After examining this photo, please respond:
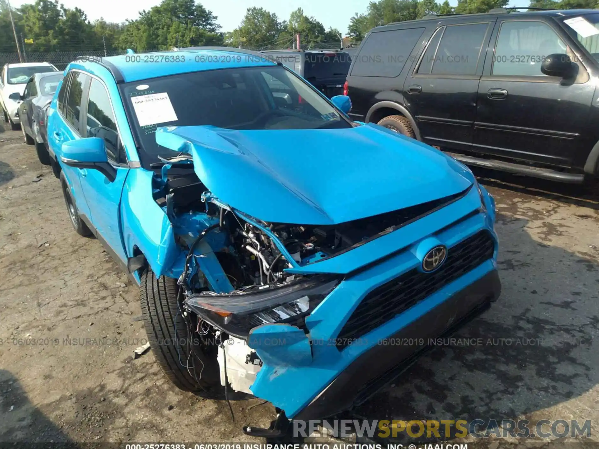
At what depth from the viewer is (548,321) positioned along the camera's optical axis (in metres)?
3.06

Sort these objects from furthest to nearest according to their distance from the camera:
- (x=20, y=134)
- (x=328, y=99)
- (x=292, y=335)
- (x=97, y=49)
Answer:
(x=97, y=49)
(x=20, y=134)
(x=328, y=99)
(x=292, y=335)

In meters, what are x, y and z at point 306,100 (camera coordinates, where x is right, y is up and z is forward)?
(0.06, 1.04, 3.75)

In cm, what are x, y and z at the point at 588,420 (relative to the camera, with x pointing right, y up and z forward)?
(150, -102, 230)

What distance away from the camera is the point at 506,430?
2299 mm

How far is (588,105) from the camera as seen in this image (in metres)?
4.21

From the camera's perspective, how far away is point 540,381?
2.58 m

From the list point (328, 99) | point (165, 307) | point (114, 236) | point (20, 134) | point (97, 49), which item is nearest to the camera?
point (165, 307)

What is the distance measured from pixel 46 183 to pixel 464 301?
712cm

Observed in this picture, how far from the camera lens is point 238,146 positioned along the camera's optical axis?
2577 mm

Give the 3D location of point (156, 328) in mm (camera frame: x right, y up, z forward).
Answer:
(-783, -567, 2447)

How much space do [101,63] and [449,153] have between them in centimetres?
420

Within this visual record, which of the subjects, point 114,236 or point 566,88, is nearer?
point 114,236

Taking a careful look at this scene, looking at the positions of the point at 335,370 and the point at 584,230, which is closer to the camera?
the point at 335,370

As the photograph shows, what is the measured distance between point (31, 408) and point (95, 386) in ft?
1.17

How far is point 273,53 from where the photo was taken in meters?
12.4

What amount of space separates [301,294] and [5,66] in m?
14.6

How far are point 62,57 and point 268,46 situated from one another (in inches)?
511

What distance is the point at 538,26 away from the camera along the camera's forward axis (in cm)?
469

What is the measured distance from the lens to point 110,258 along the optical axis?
4.54 m

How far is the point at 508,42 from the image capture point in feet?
16.1

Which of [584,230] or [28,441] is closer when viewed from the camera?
[28,441]

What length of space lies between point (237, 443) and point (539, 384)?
1.73 metres
